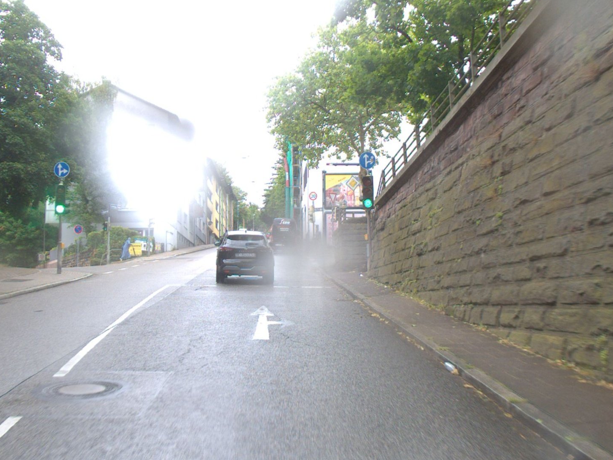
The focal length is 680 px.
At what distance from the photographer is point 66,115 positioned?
109 ft

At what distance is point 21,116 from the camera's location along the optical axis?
97.8 ft

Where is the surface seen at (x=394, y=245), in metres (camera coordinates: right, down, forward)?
(2.49, 0.41, 19.49)

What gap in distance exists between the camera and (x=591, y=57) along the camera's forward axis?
8.24 meters

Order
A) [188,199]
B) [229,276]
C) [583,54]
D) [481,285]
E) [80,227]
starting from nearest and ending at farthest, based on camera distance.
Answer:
[583,54] → [481,285] → [229,276] → [80,227] → [188,199]

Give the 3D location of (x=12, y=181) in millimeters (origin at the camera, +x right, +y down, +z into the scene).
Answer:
(-15456, -2414, 35472)

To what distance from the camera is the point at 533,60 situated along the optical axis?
420 inches

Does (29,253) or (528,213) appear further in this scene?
(29,253)

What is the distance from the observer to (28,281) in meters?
21.7

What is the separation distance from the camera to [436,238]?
49.0ft

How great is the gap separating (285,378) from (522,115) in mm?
5902

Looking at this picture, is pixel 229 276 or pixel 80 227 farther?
pixel 80 227

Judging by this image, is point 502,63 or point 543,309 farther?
point 502,63

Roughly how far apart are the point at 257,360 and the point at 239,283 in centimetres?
1237

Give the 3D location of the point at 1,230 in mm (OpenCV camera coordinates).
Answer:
(-32987, 80, 73083)

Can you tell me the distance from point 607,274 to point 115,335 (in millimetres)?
6831

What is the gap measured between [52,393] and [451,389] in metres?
4.06

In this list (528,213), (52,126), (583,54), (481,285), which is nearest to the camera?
(583,54)

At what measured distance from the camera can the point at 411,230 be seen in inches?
689

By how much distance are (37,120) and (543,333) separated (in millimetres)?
27278

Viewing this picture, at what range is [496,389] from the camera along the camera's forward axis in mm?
6760

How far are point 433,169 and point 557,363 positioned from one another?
9095mm

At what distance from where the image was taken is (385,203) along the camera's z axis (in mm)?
22584
